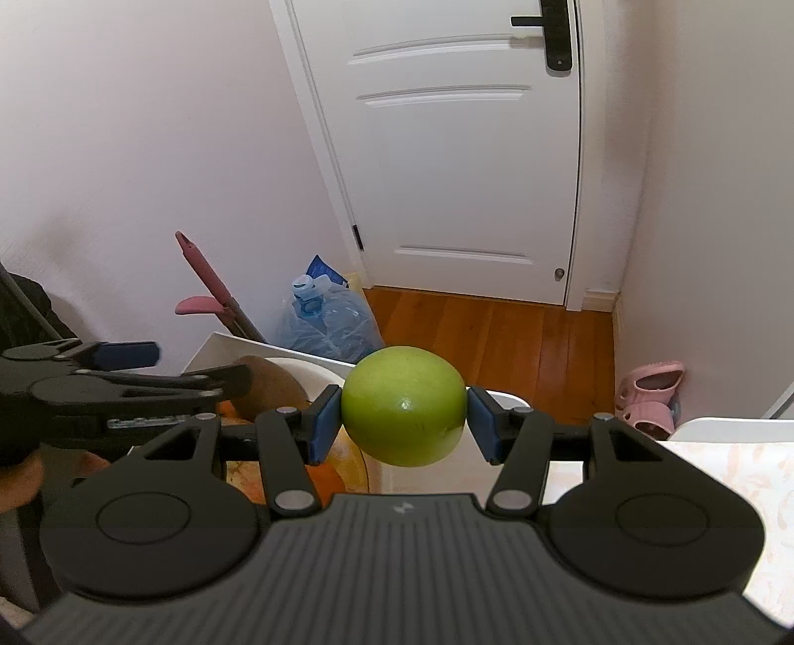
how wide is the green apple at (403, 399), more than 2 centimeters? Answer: Yes
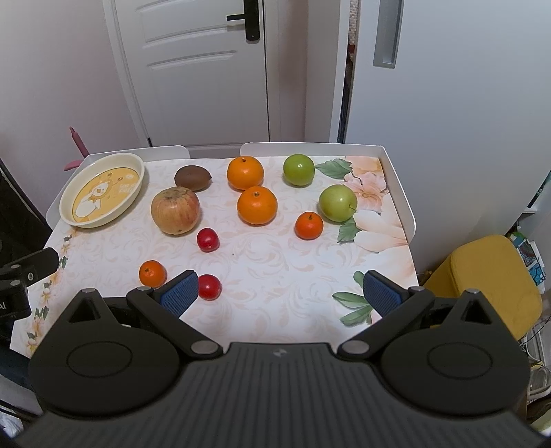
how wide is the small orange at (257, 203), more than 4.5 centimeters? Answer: Yes
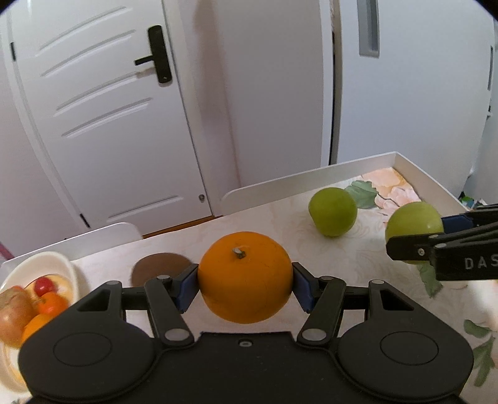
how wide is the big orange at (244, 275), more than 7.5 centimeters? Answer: No
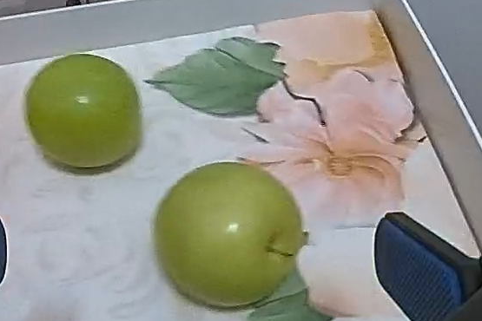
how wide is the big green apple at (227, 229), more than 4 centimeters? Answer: Yes
